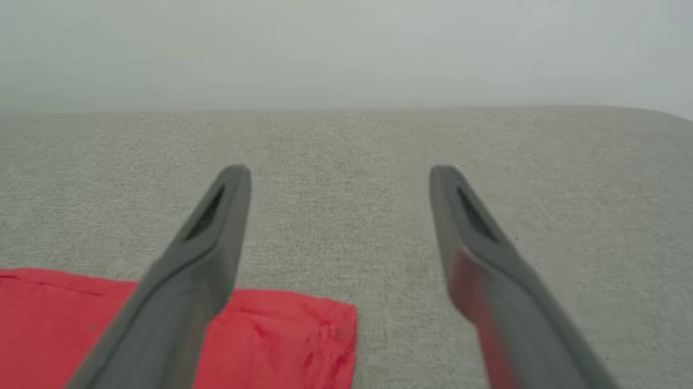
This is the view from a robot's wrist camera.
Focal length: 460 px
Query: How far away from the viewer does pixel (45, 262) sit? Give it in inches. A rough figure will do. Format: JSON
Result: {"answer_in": 11}
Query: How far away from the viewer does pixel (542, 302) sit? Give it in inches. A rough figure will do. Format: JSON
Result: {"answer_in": 3}
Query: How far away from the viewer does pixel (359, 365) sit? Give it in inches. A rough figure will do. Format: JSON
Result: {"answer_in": 9}
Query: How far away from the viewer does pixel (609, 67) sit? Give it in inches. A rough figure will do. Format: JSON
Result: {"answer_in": 22}
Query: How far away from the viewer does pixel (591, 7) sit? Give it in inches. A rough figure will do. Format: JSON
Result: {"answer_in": 21}
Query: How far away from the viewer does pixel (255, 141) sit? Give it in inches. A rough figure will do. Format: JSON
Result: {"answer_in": 16}
